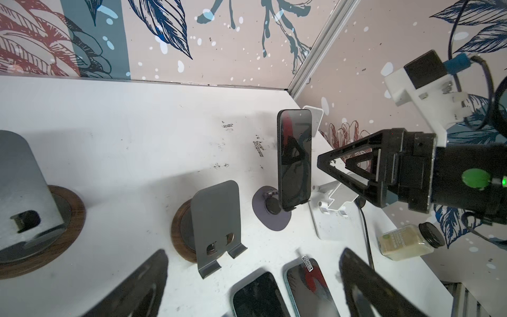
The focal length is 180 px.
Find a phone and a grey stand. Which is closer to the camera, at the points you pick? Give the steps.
Phone: pixel (294, 120), depth ~ 27.0 cm
Grey stand: pixel (215, 201), depth ~ 22.1 cm
Comparison: 22.1 < 27.0
Closer: grey stand
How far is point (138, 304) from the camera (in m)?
0.073
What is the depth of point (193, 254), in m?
0.242
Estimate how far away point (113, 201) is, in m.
0.248
